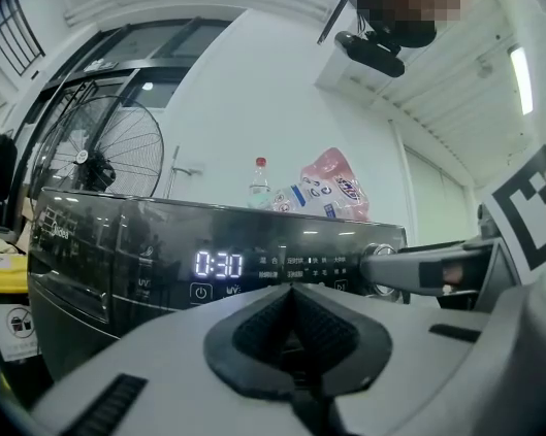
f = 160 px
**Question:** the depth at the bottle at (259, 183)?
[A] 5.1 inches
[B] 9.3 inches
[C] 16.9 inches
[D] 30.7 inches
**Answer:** [C]

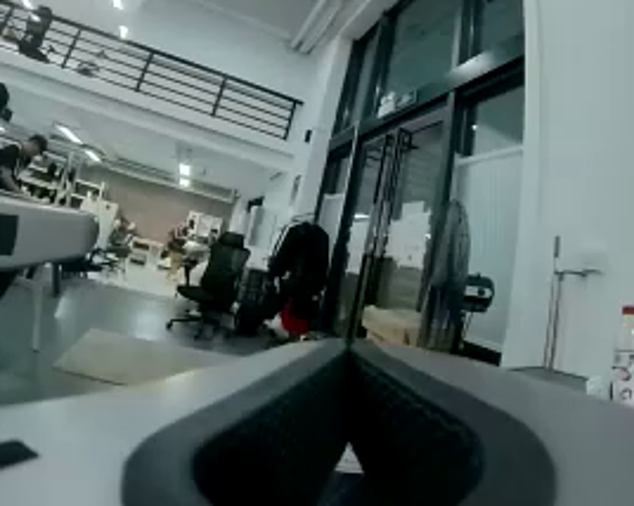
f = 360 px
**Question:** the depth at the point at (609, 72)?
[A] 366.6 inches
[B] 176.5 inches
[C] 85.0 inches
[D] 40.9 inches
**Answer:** [D]

